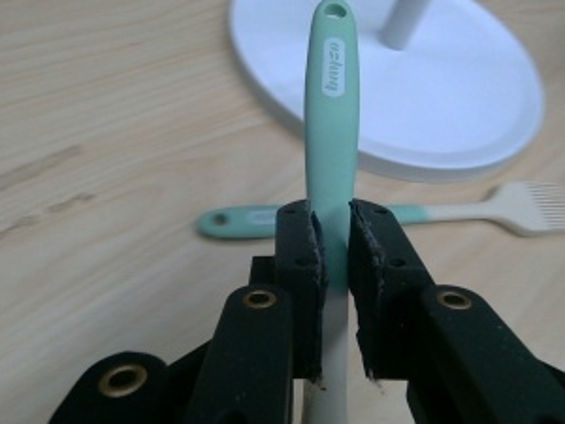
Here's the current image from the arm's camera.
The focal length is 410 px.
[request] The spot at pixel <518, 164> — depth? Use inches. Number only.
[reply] 9.4
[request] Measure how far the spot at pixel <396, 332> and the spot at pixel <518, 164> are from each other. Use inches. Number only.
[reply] 8.3
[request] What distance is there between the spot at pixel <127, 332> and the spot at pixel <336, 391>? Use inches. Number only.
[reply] 3.7
